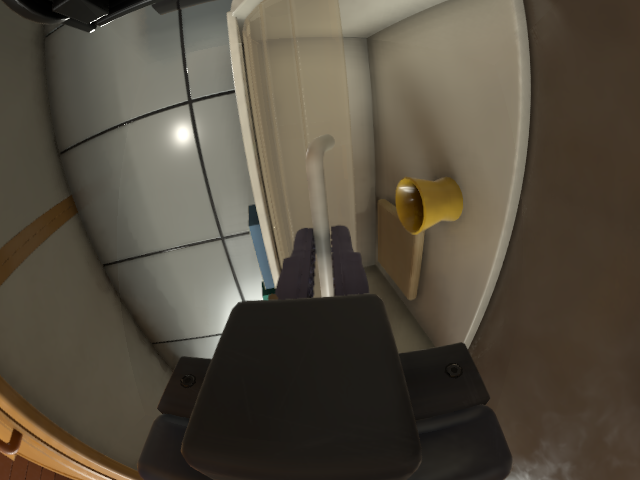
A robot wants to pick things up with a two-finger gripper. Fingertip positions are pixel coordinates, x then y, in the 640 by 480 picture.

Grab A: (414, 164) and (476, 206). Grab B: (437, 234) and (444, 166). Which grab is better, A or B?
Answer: B

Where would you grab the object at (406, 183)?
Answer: [[435, 152], [435, 243]]

